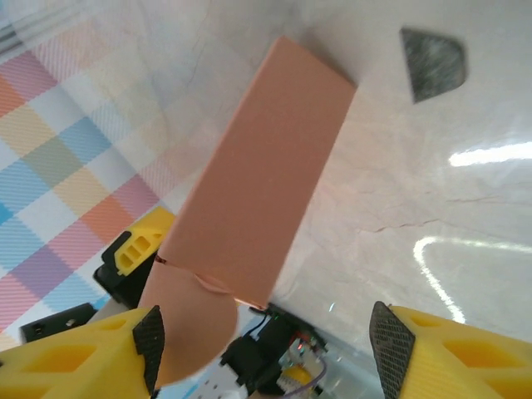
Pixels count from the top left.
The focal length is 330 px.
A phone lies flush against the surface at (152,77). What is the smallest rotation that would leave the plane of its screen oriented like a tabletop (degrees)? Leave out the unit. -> 0
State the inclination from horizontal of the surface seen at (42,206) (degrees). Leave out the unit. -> 89
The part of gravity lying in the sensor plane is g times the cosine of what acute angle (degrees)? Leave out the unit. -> 21
